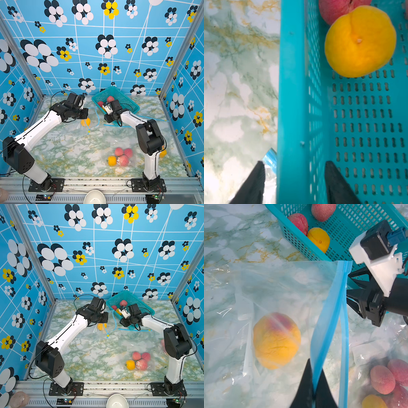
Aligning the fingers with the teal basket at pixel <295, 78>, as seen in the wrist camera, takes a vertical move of 0.059 m up.
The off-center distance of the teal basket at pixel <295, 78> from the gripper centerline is 0.002 m right.
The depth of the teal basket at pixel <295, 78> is 0.078 m.
